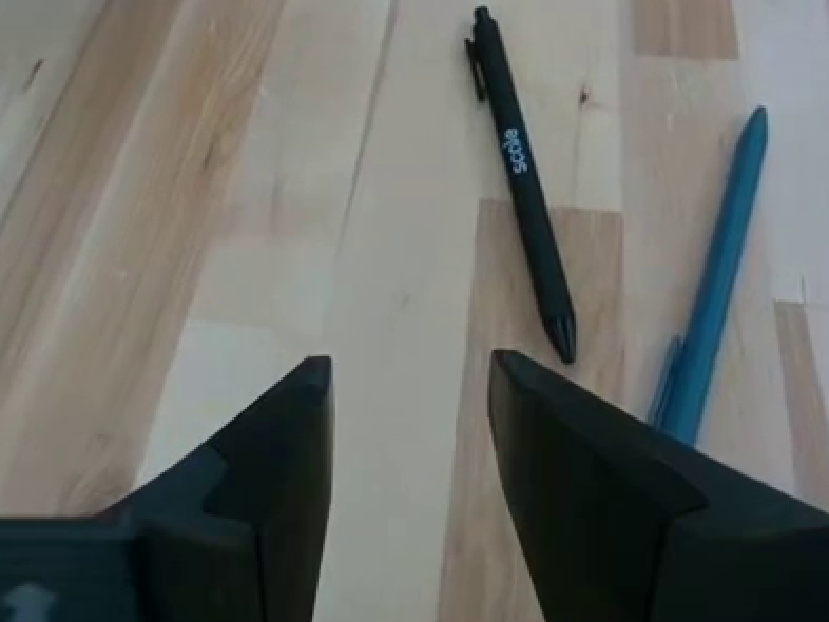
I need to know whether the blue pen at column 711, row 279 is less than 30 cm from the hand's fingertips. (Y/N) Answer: Y
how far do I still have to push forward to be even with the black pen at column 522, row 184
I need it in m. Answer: 0.12
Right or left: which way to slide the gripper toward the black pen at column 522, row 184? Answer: right
